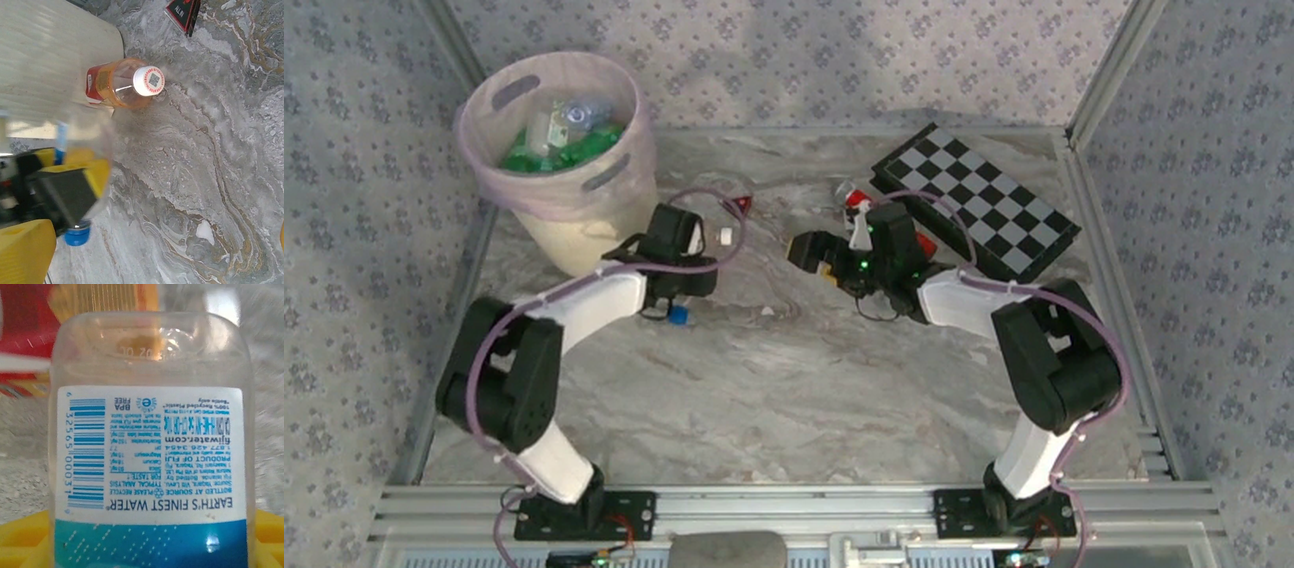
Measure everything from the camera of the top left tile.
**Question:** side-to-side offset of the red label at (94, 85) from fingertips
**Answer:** Should be 9.2 cm to the left.

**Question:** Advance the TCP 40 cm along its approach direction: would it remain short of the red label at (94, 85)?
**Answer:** no

